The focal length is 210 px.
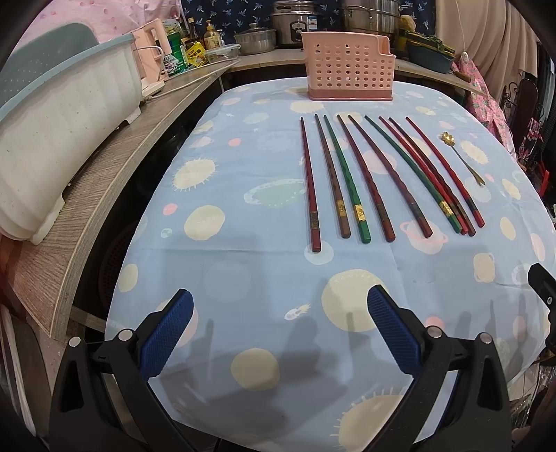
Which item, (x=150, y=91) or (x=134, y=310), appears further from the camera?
(x=150, y=91)

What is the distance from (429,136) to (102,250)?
0.777m

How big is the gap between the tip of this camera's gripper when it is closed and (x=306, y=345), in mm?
55

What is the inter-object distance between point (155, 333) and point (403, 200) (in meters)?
0.236

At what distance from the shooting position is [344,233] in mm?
182

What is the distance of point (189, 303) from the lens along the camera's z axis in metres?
0.106

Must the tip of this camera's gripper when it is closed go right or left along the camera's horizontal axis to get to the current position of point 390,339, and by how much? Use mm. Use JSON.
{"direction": "right", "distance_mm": 52}

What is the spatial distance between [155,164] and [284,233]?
0.503 meters

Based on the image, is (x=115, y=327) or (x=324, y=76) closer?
(x=115, y=327)

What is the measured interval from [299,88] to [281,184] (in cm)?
34.0

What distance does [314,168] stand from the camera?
244 millimetres

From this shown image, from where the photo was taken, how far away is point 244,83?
657 mm

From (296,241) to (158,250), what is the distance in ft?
0.478

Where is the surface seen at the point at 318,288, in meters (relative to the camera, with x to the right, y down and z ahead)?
(0.031, 0.049, 0.162)

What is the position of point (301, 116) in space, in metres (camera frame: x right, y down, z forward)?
(0.038, -0.183, 0.327)

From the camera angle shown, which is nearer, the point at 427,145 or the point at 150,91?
the point at 427,145

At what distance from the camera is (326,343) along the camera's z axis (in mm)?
134

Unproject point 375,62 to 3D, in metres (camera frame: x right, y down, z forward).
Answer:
(0.187, -0.317, 0.292)

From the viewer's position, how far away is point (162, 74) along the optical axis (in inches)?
19.88

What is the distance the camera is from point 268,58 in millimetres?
597

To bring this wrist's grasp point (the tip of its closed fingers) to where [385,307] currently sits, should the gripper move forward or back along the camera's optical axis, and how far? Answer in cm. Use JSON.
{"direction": "back", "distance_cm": 4.3}

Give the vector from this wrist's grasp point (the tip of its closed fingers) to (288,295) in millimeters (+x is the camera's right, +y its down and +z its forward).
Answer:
(8, 20, 30)

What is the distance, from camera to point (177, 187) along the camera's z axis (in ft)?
0.847

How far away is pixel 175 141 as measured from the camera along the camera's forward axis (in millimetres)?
497

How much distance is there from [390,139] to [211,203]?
25.6 centimetres

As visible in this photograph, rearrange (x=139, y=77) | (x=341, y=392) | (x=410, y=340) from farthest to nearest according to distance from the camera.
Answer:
(x=139, y=77)
(x=341, y=392)
(x=410, y=340)

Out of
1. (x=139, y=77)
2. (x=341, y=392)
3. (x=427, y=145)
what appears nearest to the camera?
(x=341, y=392)
